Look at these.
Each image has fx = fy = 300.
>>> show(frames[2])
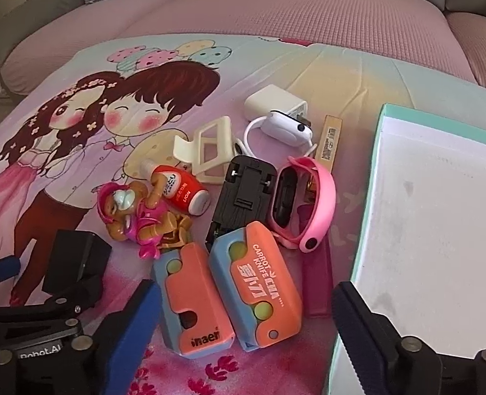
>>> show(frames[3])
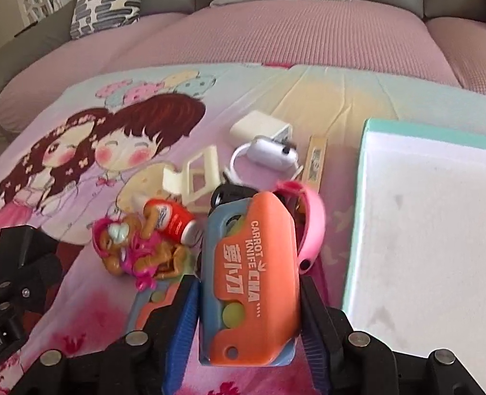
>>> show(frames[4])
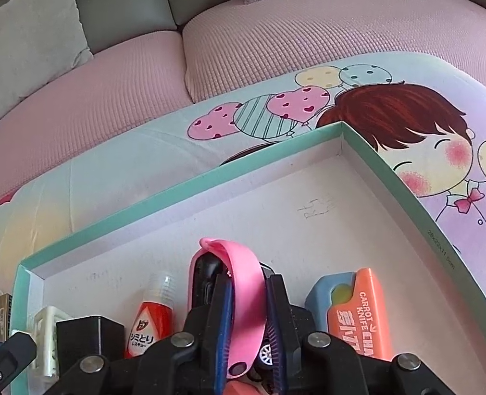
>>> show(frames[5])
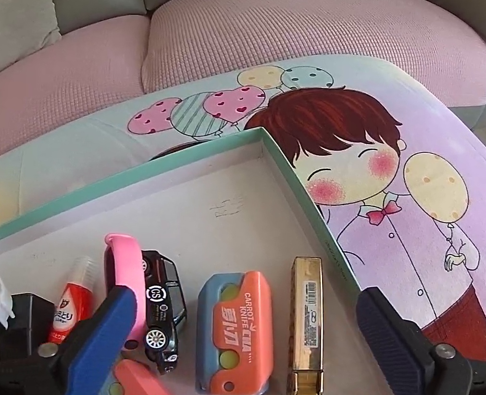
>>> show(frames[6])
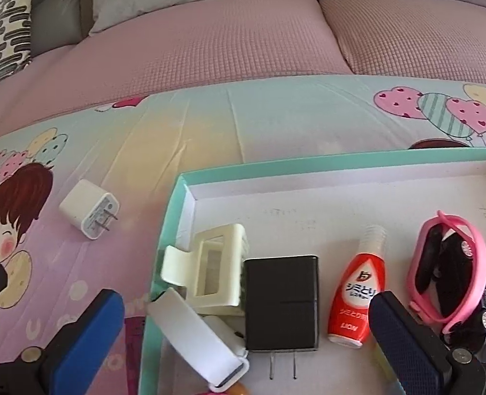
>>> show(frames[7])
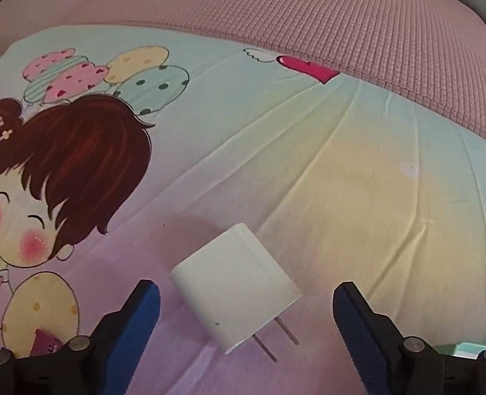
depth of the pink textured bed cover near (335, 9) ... 294 mm.
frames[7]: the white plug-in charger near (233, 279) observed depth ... 117 mm.
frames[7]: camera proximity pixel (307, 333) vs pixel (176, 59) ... Pixel (307, 333).
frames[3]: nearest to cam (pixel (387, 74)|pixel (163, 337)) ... Pixel (163, 337).
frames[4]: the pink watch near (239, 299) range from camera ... 113 mm.
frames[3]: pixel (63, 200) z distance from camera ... 286 mm.
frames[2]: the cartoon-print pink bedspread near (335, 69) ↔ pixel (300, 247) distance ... 243 mm.
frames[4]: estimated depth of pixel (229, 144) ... 263 mm.
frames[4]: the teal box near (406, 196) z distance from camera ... 158 mm.
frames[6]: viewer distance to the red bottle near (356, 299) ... 145 mm.
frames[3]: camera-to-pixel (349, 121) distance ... 283 mm.
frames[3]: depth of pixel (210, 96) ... 356 mm.
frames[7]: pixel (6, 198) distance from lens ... 166 mm.
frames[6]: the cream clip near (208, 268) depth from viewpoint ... 171 mm.
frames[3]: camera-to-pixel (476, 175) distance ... 205 mm.
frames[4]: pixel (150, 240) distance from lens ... 215 mm.
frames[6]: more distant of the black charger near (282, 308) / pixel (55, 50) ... Pixel (55, 50).
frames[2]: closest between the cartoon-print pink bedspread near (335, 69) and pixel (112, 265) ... Pixel (112, 265).
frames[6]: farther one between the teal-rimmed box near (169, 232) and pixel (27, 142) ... Pixel (27, 142).
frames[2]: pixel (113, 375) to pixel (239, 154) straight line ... 181 mm.
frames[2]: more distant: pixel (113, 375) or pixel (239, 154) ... Pixel (239, 154).
